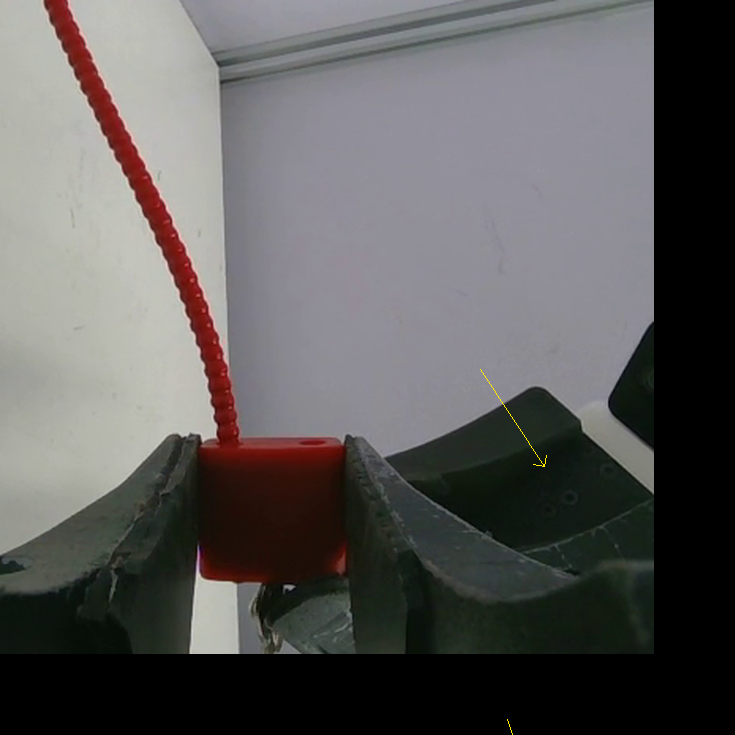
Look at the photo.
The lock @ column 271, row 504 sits 0.015m from the gripper's fingertips.
